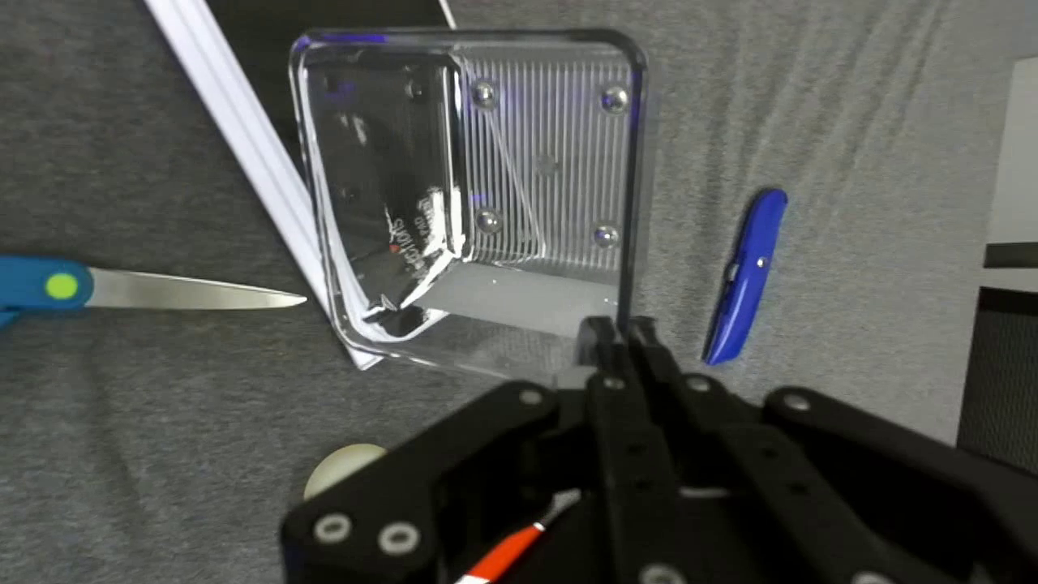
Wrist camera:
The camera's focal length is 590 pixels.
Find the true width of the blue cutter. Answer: Around 3.4 cm.
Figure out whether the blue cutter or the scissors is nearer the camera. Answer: The scissors.
